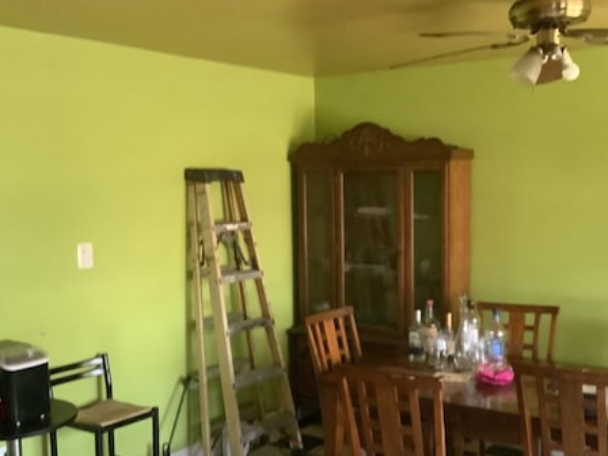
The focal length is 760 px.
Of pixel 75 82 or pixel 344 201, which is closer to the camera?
pixel 75 82

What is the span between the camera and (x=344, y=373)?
8.73 ft

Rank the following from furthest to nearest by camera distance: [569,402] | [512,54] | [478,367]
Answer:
[512,54] → [478,367] → [569,402]

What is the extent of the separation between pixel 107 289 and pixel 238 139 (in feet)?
3.95

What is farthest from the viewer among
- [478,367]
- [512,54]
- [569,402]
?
[512,54]

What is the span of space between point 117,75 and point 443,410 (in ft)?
7.17

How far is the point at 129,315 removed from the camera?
3.75 m

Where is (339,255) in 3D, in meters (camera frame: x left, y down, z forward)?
(-0.21, 0.17, 4.47)

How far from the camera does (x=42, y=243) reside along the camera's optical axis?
3359 mm

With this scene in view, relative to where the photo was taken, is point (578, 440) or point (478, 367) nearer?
point (578, 440)

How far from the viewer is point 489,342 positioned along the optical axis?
3.33 metres

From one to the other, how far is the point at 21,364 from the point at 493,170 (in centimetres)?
266

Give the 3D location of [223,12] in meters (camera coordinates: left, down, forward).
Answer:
(0.31, -0.83, 2.99)

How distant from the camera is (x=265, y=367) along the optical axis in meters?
4.27

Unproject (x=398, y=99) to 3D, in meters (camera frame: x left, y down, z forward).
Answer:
(-0.56, -0.76, 4.51)

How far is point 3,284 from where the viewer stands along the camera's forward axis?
3210mm

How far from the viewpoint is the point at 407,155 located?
4165mm

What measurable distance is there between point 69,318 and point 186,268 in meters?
0.76

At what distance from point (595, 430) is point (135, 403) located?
7.41 ft

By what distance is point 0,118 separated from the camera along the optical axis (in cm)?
320

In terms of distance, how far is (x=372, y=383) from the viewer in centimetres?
261

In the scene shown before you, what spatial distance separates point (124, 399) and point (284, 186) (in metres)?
1.64

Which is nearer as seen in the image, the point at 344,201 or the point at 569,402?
the point at 569,402
